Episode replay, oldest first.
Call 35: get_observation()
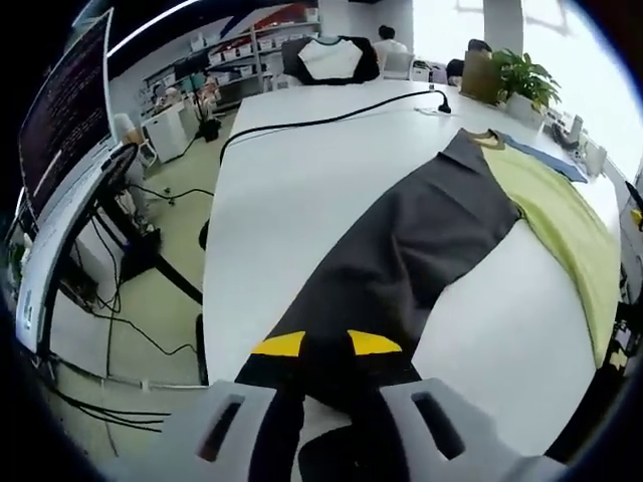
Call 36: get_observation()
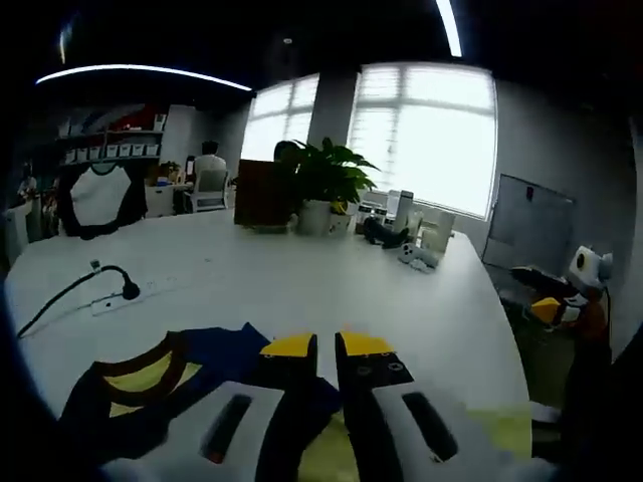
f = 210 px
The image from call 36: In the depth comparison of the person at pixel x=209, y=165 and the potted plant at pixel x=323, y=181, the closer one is the potted plant.
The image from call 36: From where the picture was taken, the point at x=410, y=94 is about 74 inches away.
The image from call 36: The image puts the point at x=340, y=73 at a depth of 89 inches.
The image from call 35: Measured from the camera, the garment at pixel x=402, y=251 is 6 inches away.
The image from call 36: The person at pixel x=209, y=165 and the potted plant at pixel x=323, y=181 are 82 inches apart.
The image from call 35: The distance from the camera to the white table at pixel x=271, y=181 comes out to 10 inches.
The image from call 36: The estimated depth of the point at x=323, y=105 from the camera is 99 inches.
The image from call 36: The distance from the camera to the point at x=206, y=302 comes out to 11 inches.
